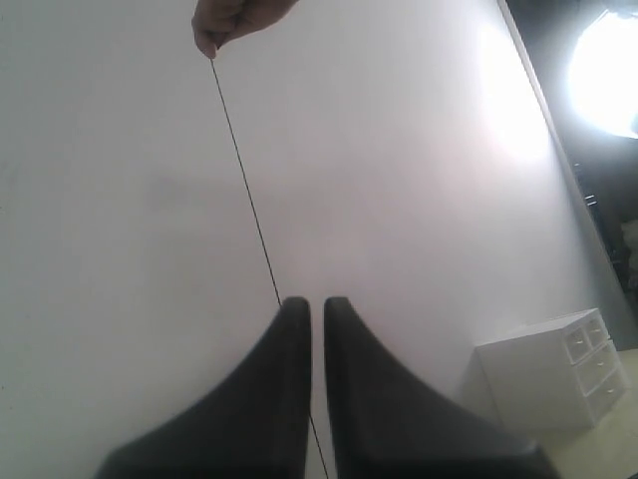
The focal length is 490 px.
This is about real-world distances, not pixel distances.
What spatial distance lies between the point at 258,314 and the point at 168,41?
1.823 ft

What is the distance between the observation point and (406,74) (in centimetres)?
155.3

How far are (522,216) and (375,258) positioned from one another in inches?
36.11

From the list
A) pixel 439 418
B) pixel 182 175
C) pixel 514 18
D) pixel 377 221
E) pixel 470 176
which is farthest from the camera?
pixel 514 18

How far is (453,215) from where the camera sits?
1509 millimetres

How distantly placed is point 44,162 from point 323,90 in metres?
0.707

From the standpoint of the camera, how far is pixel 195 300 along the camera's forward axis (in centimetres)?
83.9

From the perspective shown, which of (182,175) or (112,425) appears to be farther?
(182,175)

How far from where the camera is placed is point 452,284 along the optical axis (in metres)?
1.397

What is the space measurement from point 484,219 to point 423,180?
0.332 m

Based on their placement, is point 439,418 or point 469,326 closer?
point 439,418

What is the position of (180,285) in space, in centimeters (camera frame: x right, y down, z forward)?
(-22.9, 11.5, 82.8)

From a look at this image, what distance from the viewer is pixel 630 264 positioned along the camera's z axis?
232.7 centimetres

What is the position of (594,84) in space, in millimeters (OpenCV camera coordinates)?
(1206, -577, 2155)

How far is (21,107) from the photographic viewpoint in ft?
2.401

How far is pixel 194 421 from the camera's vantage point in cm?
6.4

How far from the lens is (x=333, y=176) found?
1.184 m

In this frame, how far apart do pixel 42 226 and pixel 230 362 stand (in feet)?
1.201

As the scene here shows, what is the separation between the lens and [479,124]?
182.1 cm

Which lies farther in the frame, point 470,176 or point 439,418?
point 470,176

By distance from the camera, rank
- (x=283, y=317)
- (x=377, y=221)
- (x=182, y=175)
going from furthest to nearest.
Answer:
(x=377, y=221) → (x=182, y=175) → (x=283, y=317)

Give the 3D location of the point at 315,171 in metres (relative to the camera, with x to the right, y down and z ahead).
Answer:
(-0.004, -0.108, 1.145)

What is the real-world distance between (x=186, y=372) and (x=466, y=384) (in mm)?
822
